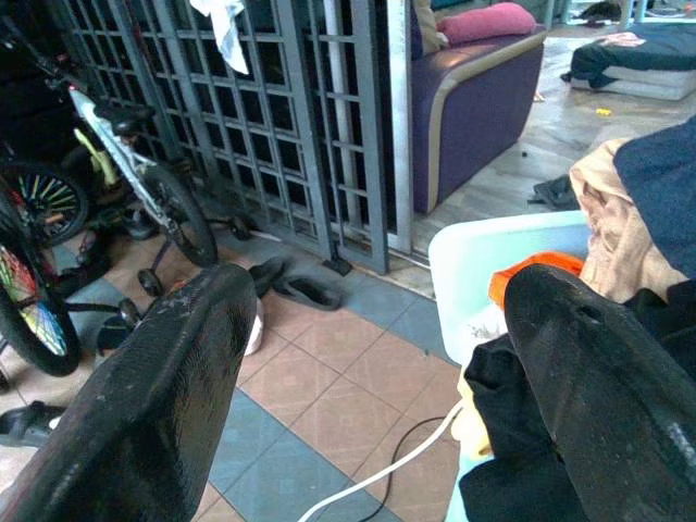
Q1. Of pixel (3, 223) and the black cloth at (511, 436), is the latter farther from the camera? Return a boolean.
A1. false

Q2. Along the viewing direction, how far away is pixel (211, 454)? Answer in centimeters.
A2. I'd estimate 7.7 centimeters.

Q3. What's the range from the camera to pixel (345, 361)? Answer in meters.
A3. That's 1.072 meters.

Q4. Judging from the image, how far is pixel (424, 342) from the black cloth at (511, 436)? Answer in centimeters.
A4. That's roughly 84.5 centimeters.

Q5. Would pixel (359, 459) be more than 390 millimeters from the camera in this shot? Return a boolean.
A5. true

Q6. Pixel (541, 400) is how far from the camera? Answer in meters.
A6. It's 0.089 meters away.

